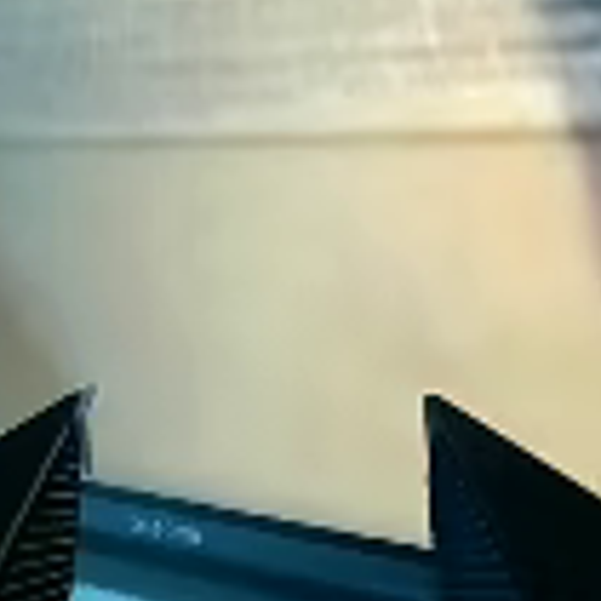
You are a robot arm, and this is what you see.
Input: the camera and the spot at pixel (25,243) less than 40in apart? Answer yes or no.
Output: yes
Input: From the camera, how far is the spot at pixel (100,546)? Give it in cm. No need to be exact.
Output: 47cm
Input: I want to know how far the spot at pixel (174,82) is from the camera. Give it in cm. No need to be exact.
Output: 44cm
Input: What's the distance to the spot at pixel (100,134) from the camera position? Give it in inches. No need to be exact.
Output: 18in
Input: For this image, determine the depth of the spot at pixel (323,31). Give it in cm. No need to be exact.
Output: 41cm
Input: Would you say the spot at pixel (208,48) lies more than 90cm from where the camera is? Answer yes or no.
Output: no
